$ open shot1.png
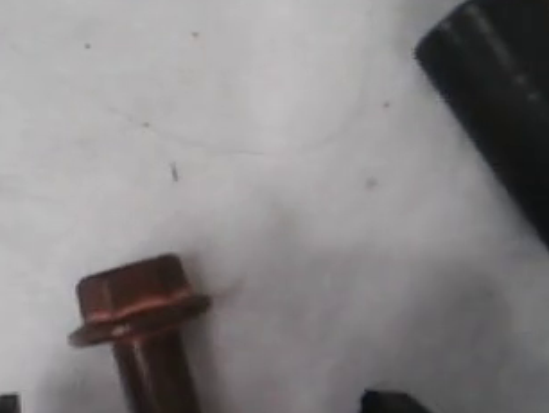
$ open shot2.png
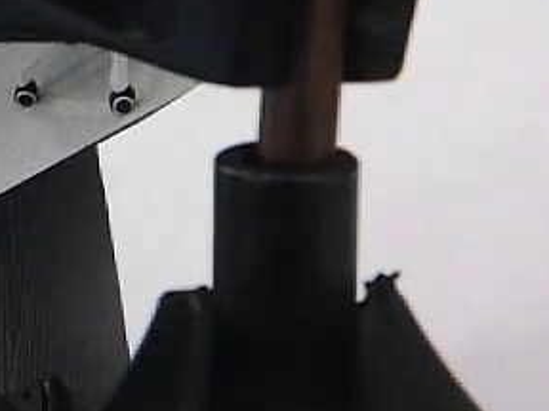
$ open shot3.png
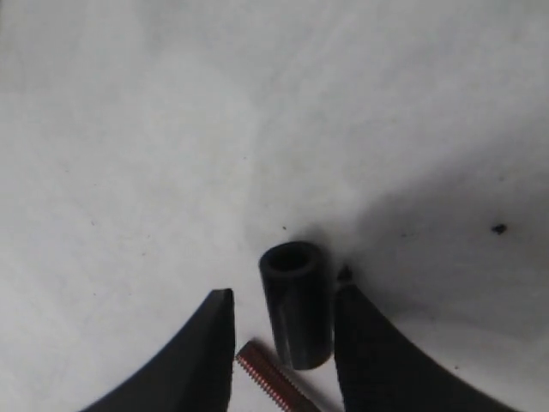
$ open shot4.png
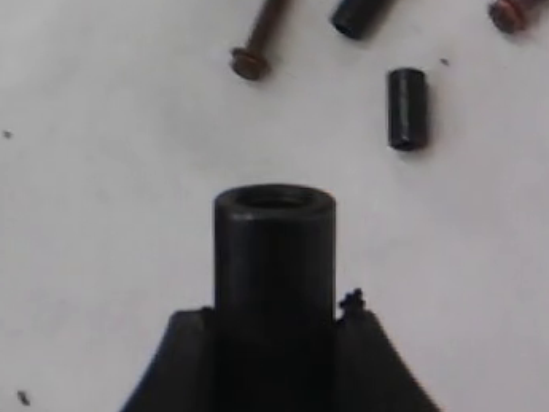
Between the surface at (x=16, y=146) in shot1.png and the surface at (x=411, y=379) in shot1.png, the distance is 63 millimeters.
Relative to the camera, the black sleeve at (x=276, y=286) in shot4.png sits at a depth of 109 millimeters.
